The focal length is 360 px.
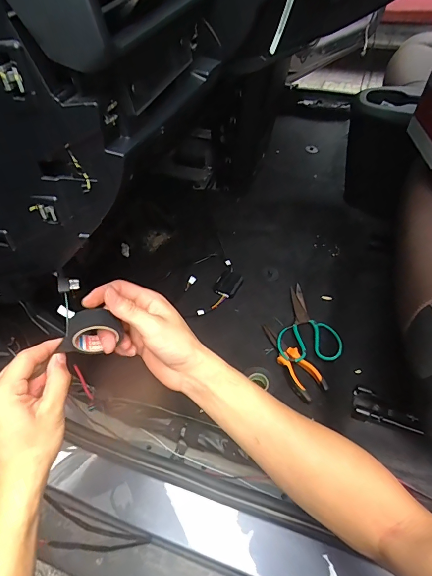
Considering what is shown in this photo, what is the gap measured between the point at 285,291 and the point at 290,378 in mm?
225

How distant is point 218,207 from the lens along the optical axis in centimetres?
89.7

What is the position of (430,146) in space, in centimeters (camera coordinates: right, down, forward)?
(30.7, -20.2, 52.0)

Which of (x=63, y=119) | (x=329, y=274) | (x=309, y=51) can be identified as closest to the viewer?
(x=63, y=119)

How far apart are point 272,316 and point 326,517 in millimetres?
455

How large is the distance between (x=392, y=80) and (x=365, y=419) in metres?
1.01

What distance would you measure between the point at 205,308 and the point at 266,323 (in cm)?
13.3

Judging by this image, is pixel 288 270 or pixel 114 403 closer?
pixel 114 403

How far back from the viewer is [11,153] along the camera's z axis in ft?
0.79

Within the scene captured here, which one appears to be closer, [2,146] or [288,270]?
[2,146]

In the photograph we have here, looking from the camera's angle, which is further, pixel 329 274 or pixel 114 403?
pixel 329 274

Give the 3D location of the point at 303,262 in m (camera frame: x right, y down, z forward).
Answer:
(0.213, -0.062, 0.877)

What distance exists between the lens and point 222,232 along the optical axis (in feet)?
2.87

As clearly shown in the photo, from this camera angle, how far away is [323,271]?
0.85m

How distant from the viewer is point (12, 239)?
0.984 ft

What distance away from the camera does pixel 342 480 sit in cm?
33.8

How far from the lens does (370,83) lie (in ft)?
7.24

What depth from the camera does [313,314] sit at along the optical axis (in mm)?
760

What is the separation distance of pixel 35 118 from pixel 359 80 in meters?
2.55

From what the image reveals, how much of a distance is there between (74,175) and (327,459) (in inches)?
12.91

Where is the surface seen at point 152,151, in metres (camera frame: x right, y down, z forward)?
(-0.156, -0.338, 0.897)

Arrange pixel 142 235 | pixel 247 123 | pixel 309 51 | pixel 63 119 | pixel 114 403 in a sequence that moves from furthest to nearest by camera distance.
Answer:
pixel 309 51 → pixel 142 235 → pixel 247 123 → pixel 114 403 → pixel 63 119

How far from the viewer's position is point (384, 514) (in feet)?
1.08
